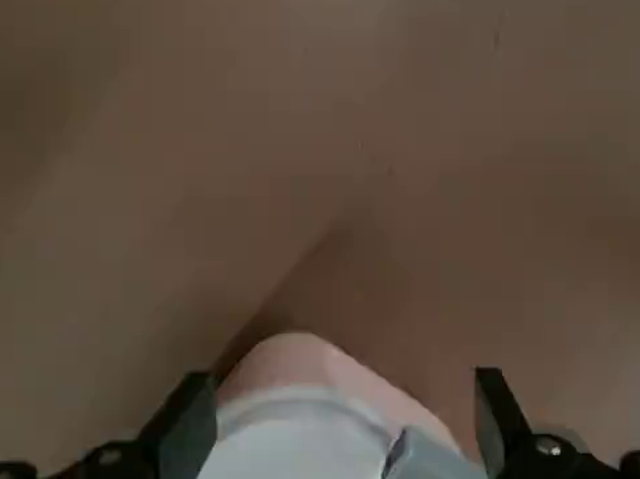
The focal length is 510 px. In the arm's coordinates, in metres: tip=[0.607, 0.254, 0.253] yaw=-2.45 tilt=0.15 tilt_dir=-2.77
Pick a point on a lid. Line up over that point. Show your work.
Lid: at (302, 450)
Where the gripper would land: (322, 219)
Offset right in the picture ≈ -0.017 m
Offset up in the picture ≈ -0.088 m
Picture right, in the arm's axes = (cos(yaw), sin(yaw)) = (cos(-2.45), sin(-2.45)) = (-0.770, -0.638)
Picture up, in the arm's axes = (-sin(yaw), cos(yaw)) = (0.638, -0.770)
Move = offset right × picture right + offset up × picture up = -0.017 × (-0.770, -0.638) + (-0.088) × (0.638, -0.770) = (-0.043, 0.079) m
New position = tip + move = (0.607, 0.254) + (-0.043, 0.079) = (0.564, 0.333) m
Length of the move = √((-0.043)² + 0.079²) = 0.090 m
Lined up to begin with (within 0.02 m)? 0.090 ≥ 0.02, so no
